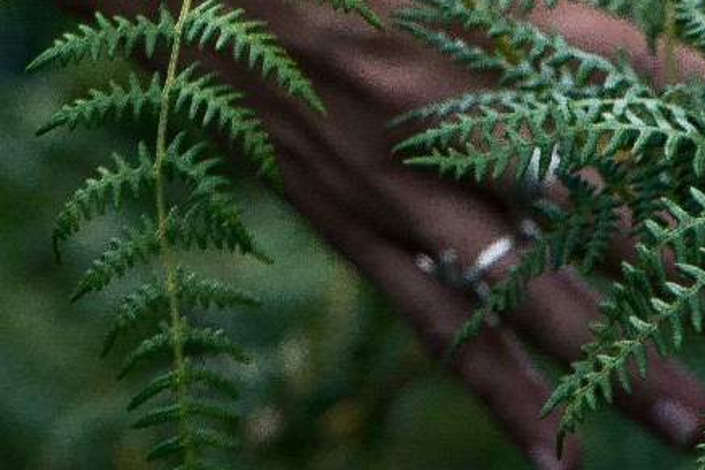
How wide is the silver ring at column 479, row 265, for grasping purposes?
The width of the silver ring at column 479, row 265 is 1.8cm.
